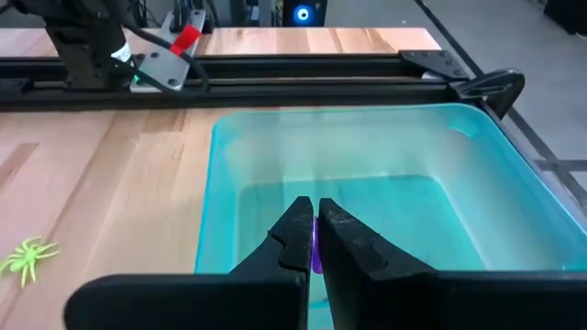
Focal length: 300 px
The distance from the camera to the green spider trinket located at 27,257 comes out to 19.4cm.
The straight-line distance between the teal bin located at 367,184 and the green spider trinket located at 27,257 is 24.4cm.
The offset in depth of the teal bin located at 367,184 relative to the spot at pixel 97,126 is -4.1cm.
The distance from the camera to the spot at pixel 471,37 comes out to 228.6cm.
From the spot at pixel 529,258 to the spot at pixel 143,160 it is 28.2cm.
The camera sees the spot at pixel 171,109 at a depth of 30.3cm.
